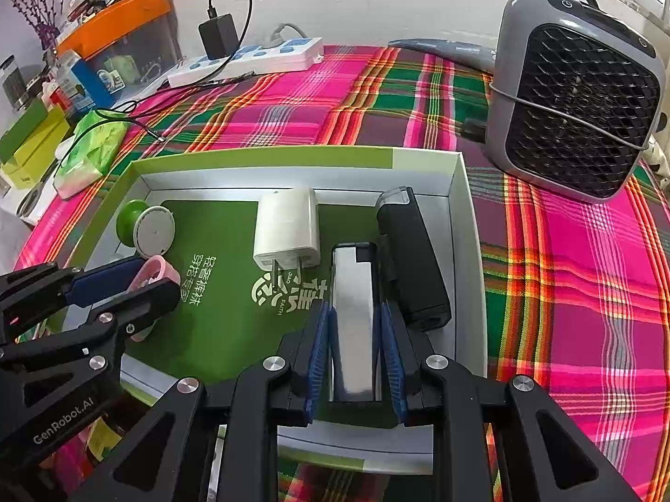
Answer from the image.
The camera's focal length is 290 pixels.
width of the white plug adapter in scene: 0.032 metres
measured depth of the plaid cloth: 0.118 metres
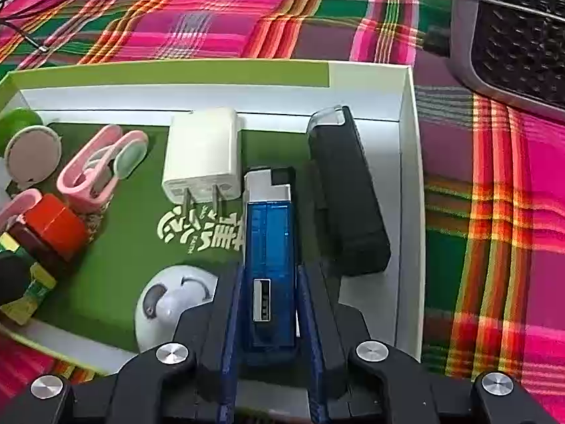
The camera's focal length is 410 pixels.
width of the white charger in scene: 0.032 metres
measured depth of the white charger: 0.176 metres
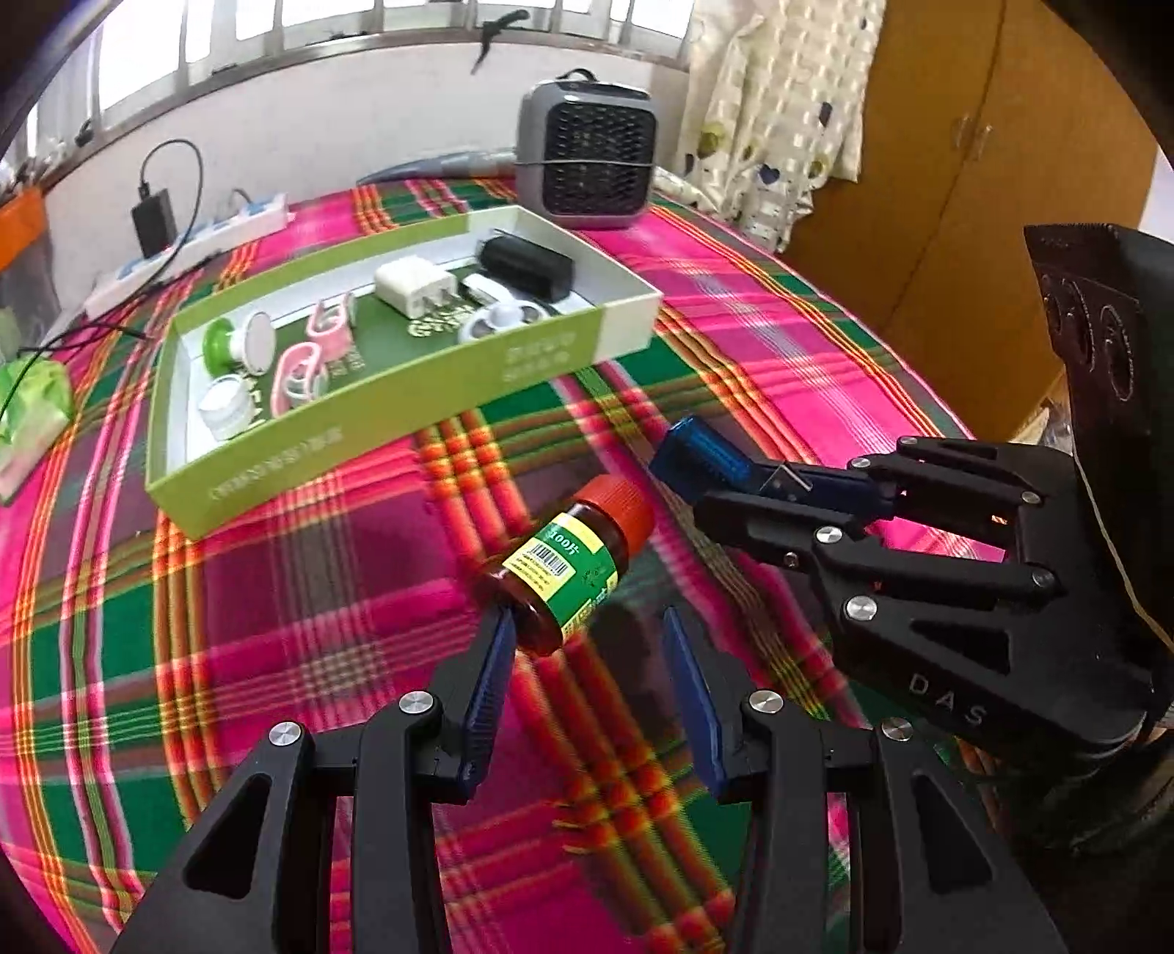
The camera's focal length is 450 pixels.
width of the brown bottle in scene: 0.025 metres
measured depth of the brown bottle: 0.113 metres
